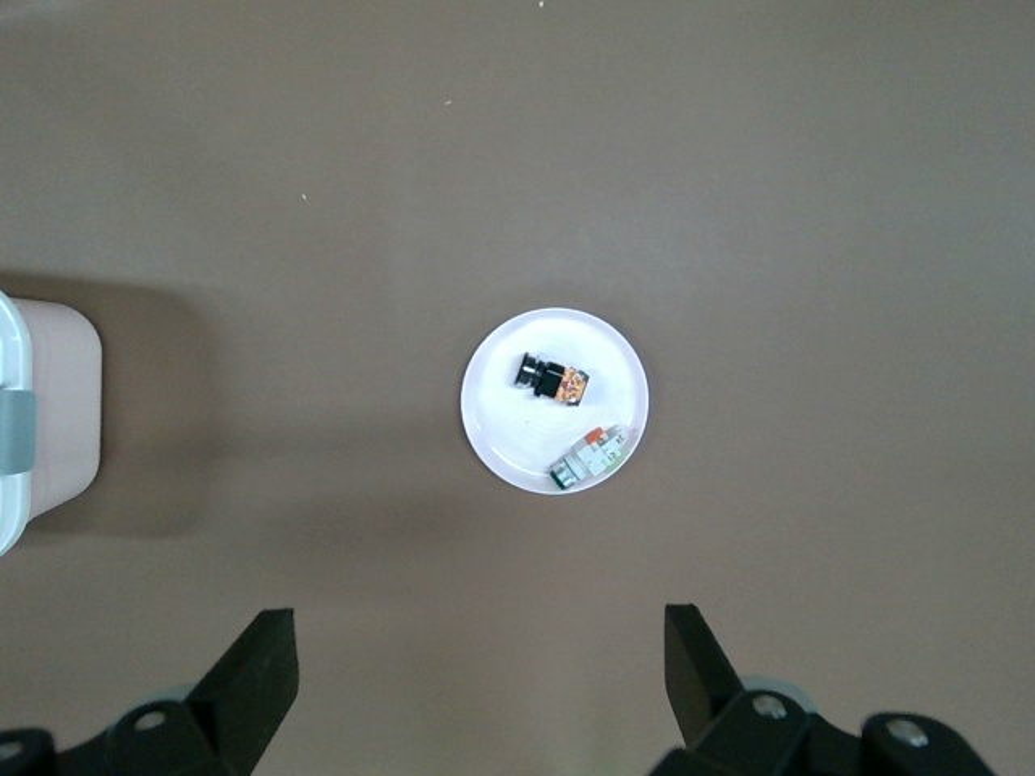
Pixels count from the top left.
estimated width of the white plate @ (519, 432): 18.4 cm
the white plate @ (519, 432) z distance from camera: 63.4 cm
